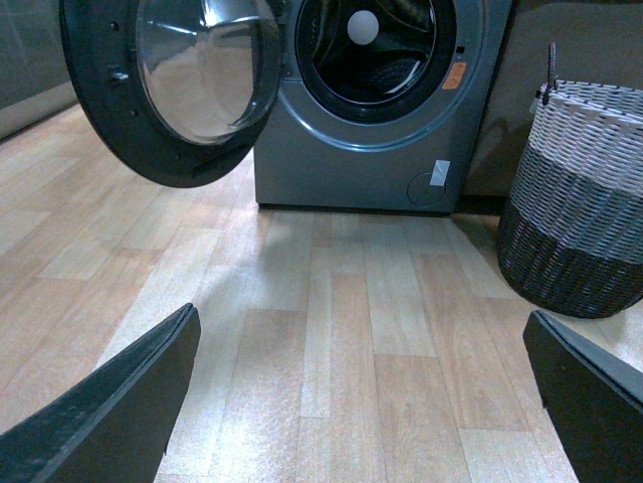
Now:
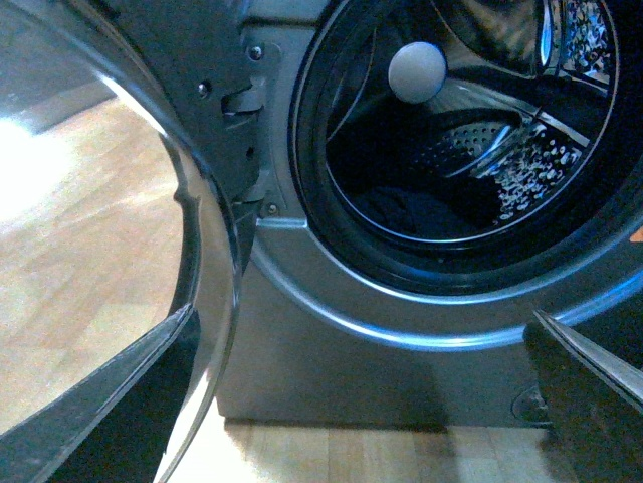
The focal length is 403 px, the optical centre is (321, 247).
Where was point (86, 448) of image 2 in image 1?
on the gripper
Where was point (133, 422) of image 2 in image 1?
on the gripper
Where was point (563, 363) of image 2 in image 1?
on the gripper
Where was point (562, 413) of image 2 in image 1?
on the gripper
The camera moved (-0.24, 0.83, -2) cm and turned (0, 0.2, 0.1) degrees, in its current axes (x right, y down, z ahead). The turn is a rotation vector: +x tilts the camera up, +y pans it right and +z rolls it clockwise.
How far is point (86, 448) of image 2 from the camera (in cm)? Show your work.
In image 1: it moves with the camera, so can't triangulate
Estimated depth ~ 6.0 cm
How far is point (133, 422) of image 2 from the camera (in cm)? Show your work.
In image 1: it moves with the camera, so can't triangulate
Estimated depth ~ 7.2 cm
